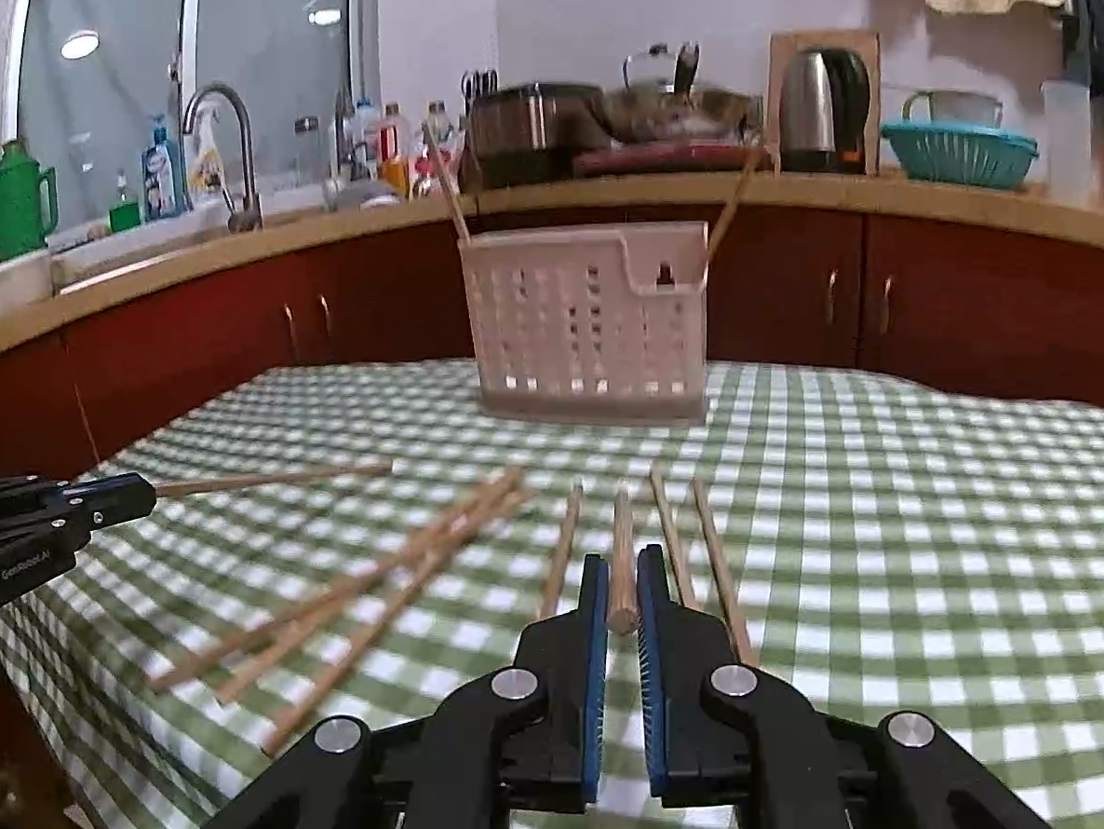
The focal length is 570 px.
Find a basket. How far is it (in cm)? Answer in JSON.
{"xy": [586, 325], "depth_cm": 40.6}
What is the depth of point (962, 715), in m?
0.170
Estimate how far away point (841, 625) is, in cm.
22.8
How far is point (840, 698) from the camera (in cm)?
19.1
